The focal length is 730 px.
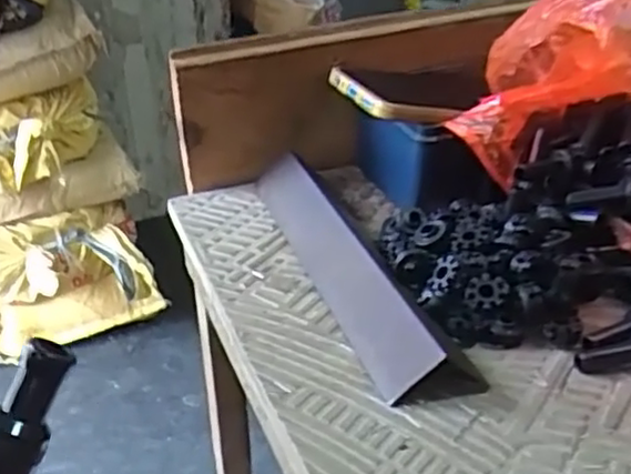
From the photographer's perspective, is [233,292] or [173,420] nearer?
[233,292]

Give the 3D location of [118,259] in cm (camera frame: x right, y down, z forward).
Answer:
(-44.8, 5.0, 161.3)

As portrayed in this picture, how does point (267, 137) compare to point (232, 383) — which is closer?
point (267, 137)

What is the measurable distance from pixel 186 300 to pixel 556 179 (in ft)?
4.588

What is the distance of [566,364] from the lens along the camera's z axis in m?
0.372

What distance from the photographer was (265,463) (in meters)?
1.258

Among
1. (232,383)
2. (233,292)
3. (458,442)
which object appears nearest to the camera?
(458,442)

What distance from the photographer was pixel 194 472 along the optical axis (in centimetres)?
133.7

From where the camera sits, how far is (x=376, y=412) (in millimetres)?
337

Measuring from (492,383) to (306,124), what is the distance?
0.241 meters

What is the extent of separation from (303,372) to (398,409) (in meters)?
0.051

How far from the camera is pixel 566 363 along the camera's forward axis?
0.374 metres

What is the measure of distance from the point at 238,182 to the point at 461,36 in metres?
0.180

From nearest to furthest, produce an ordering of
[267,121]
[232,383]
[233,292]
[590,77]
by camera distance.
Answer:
[233,292] → [590,77] → [267,121] → [232,383]

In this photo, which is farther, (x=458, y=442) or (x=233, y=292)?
(x=233, y=292)

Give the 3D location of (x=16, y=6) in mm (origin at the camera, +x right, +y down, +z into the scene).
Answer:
(-573, -436, 1398)

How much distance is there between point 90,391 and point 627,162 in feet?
4.526

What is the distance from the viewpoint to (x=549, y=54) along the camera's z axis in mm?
518

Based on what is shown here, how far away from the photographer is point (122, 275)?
1604 millimetres

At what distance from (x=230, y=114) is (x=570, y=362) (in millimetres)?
271

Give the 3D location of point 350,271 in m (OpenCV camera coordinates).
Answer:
(0.018, 0.021, 0.416)

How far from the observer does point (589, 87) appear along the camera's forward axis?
48.0 cm

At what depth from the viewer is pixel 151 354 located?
66.66 inches
